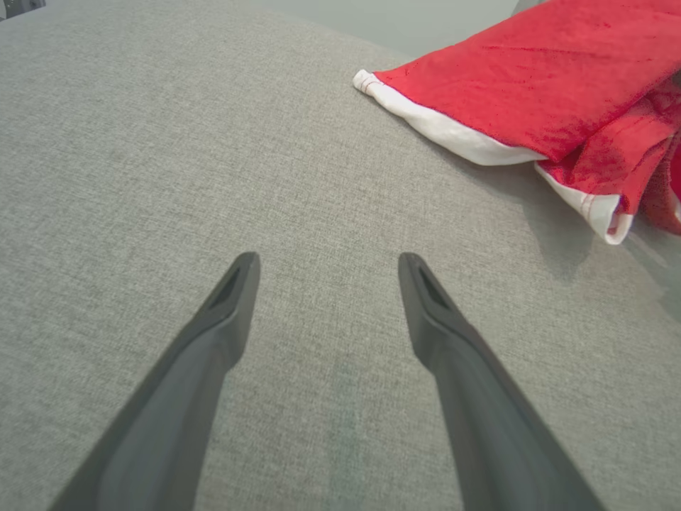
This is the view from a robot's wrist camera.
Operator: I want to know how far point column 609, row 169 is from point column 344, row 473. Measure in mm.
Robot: 208
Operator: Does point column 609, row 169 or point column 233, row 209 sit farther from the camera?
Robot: point column 609, row 169
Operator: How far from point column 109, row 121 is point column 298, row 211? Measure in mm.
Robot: 121
